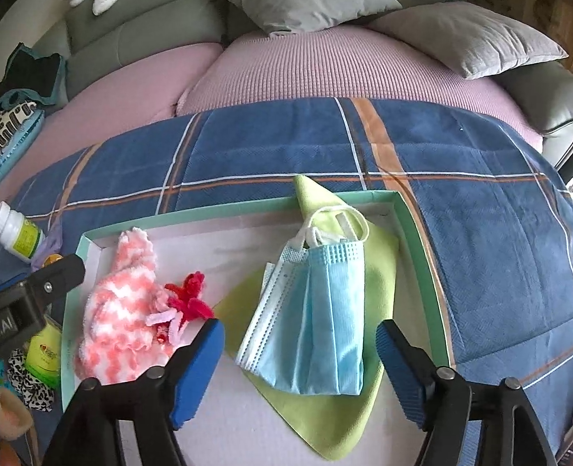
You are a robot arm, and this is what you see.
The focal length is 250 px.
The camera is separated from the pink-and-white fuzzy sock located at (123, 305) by 13.7 centimetres.
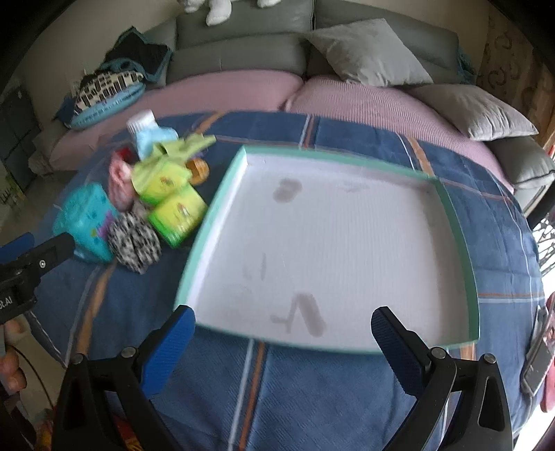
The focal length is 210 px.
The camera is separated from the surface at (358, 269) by 20.3 centimetres.
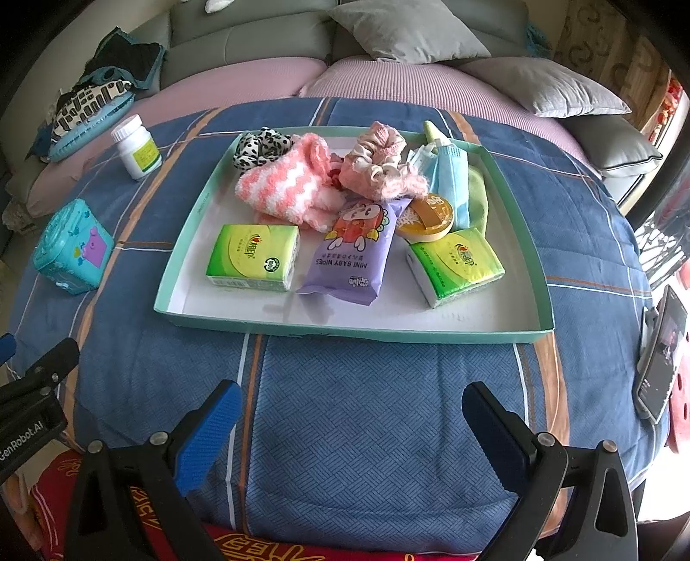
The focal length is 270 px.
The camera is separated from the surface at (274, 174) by 17.5 centimetres.
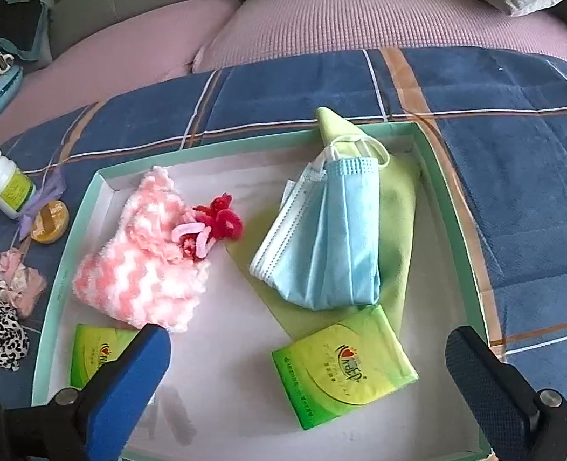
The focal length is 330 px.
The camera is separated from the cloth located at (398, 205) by 20.1 centimetres.
